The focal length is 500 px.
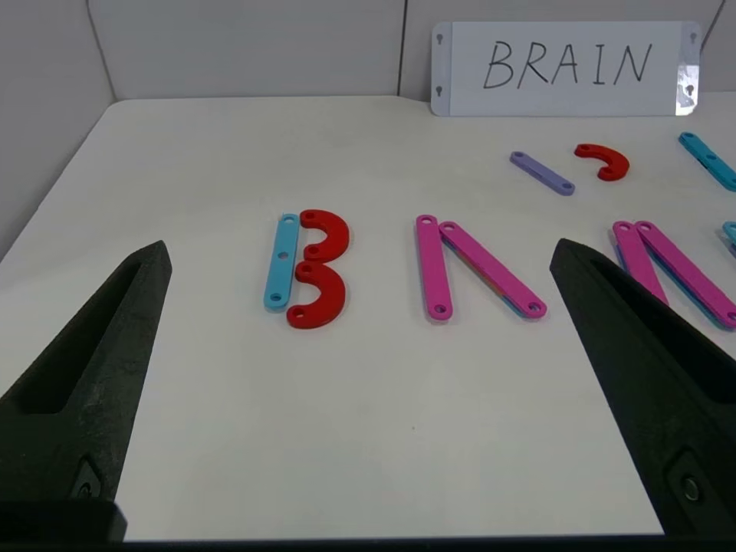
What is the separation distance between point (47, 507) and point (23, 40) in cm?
56.9

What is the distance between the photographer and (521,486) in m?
0.30

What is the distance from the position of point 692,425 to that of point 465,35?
616 mm

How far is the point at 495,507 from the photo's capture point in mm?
290

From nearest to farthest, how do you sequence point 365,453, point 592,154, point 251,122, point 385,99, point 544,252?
point 365,453 < point 544,252 < point 592,154 < point 251,122 < point 385,99

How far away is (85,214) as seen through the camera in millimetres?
467

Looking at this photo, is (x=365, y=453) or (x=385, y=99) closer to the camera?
(x=365, y=453)

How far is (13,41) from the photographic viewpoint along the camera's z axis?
44.5cm

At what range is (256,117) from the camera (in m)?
0.61

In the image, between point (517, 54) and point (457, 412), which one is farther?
point (517, 54)

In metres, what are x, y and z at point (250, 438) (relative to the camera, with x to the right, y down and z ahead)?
(-0.076, 0.104, 0.311)

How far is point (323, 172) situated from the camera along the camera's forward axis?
0.52 meters

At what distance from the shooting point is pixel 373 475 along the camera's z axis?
29.8 cm

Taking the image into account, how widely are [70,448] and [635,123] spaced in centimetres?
67.6

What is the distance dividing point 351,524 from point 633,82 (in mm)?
616

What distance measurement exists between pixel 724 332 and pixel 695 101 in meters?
0.38

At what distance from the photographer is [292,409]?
1.073ft

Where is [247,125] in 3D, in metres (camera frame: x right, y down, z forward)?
(-0.149, -0.185, 0.594)

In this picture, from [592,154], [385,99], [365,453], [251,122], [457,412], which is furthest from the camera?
[385,99]

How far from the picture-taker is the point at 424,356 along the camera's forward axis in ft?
1.18

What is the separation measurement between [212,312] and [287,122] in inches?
12.15

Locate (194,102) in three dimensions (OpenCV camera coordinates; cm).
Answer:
(-23.2, -23.2, 64.0)

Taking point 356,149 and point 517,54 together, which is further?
point 517,54
